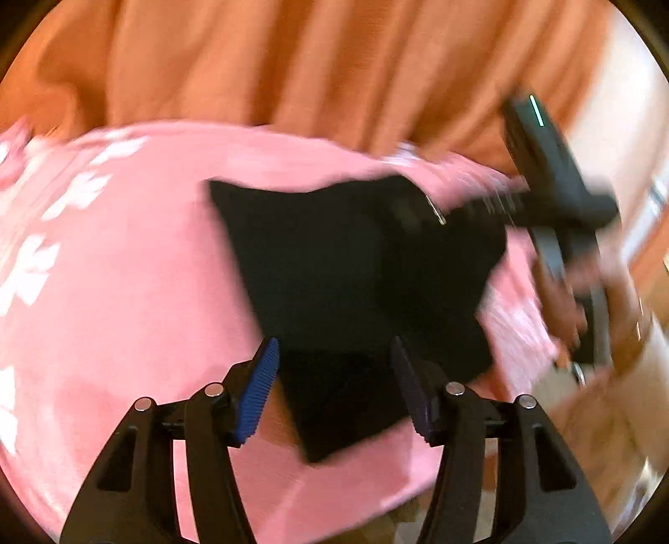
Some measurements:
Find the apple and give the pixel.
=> I can't tell, because I don't see any apple.
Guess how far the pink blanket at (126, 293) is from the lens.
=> The camera is 6.3 inches from the pink blanket at (126, 293).
